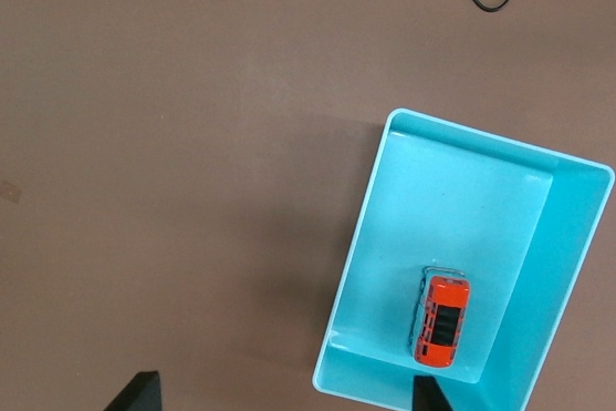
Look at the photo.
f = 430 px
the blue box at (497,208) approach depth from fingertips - 37.9cm
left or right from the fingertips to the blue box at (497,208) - right
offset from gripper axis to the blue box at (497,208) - right 23.9cm, then up 4.3cm
